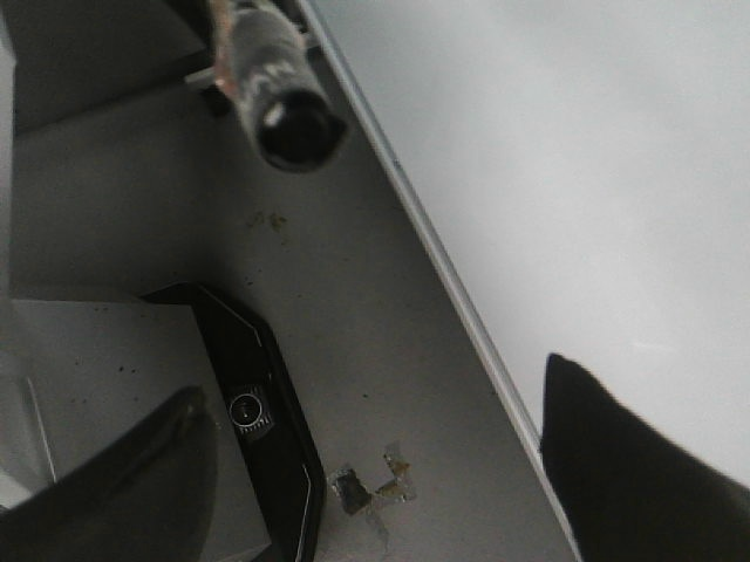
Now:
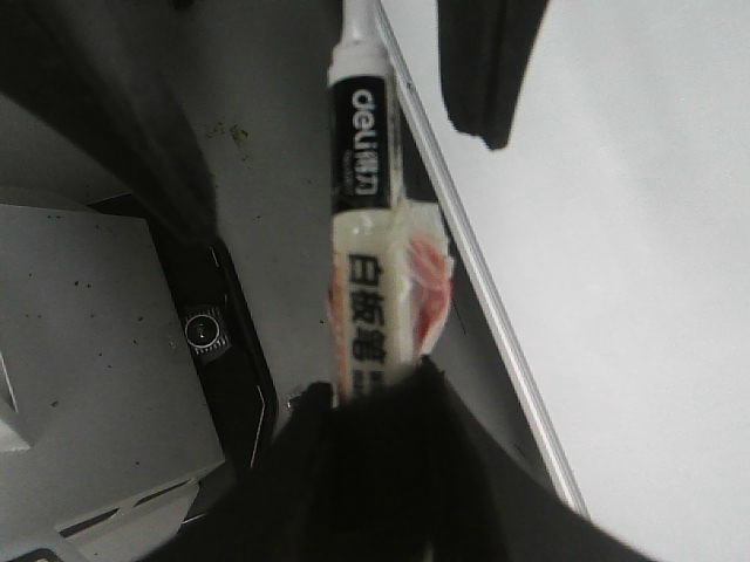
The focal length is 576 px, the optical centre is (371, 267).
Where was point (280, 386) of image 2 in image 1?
[328, 465]
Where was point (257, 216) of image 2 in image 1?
[297, 295]
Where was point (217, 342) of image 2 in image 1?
[260, 421]
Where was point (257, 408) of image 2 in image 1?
[303, 487]
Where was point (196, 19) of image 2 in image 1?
[236, 122]
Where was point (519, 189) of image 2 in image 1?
[502, 246]
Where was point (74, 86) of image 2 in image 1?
moved
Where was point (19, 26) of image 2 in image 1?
moved
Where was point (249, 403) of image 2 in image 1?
[294, 482]
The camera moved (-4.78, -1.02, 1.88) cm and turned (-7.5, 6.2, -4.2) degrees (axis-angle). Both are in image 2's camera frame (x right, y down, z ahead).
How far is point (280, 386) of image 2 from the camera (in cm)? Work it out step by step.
In image 1: (328, 465)
Lens distortion: small
With the camera's turn undone = (328, 465) rotated by (7.5, -6.2, 4.2) degrees = (256, 380)
Shift in x = 256 - 280 = -24 px
Pixels from centre = 256 - 371 = -115 px
Depth = (focal length * move right - pixels from centre * move ahead) / shift = (576 * (-4.78) - (-115) * 1.88) / (-24) = (-2753.28 - (-216.2)) / (-24) = -2537.08 / (-24) = 105.7 cm
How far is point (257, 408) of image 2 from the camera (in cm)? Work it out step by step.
In image 1: (303, 487)
Lens distortion: small
With the camera's turn undone = (303, 487) rotated by (7.5, -6.2, 4.2) degrees = (230, 400)
Shift in x = 230 - 257 = -27 px
Pixels from centre = 230 - 371 = -141 px
Depth = (focal length * move right - pixels from centre * move ahead) / shift = (576 * (-4.78) - (-141) * 1.88) / (-27) = (-2753.28 - (-265.08)) / (-27) = -2488.2 / (-27) = 92.2 cm
